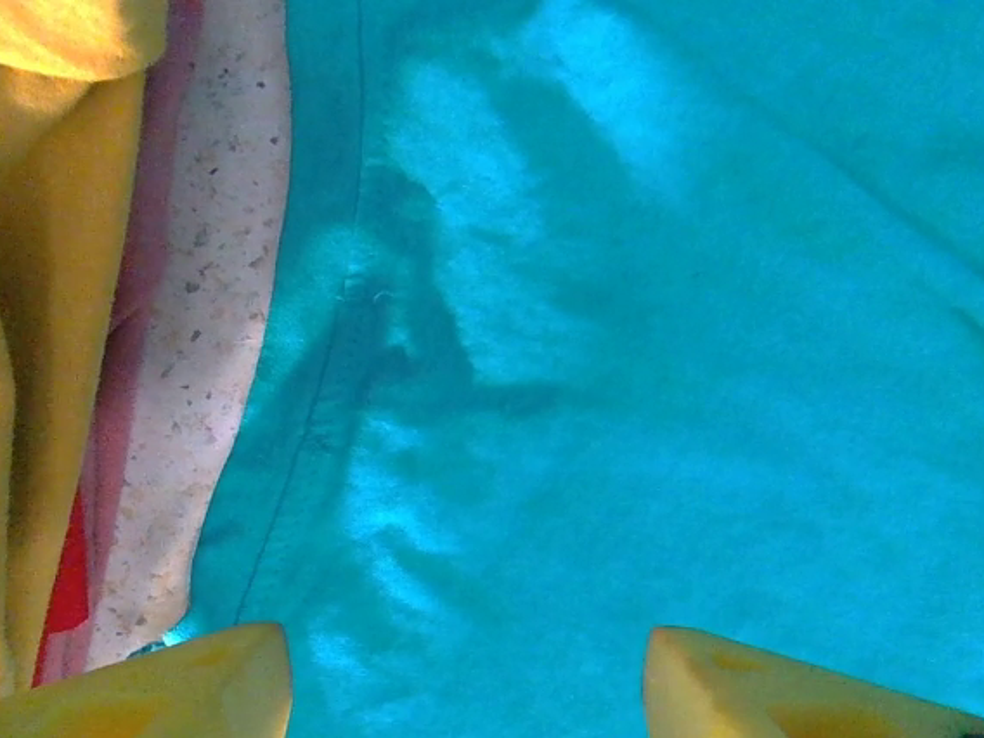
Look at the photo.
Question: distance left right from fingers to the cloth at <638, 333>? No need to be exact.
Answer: right 4 cm

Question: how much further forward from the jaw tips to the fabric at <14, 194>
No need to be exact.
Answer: 5 cm

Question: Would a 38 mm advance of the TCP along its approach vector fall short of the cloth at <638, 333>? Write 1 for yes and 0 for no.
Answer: 1

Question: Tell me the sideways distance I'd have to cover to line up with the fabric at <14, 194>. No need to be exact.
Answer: left 8 cm

